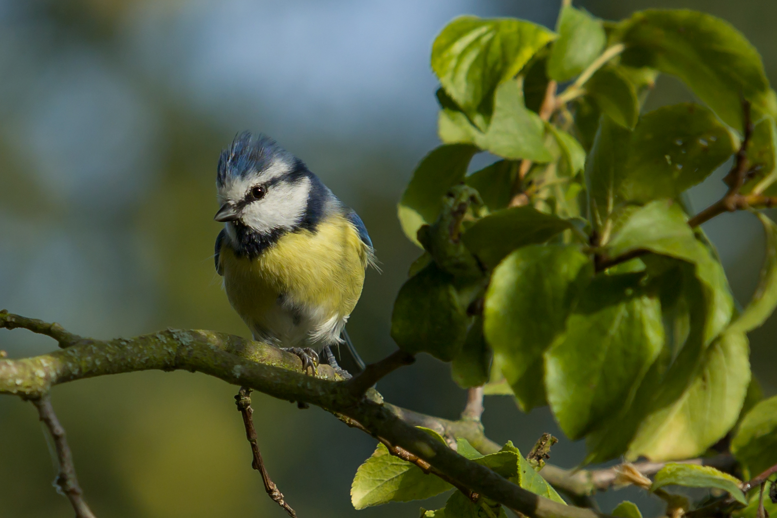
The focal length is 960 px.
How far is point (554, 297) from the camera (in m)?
0.22
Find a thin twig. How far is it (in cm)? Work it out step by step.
Pixel: (612, 473)
Edges: (542, 477), (735, 460)
Span in the image = √((735 - 542)² + (477 - 460)²) = 194 px
Actual span ≈ 6.7 cm
Depth = focal length × actual span / span in the image = 960 × 6.7 / 194 = 33.2 cm
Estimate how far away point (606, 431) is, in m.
0.23
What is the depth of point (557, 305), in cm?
22.2
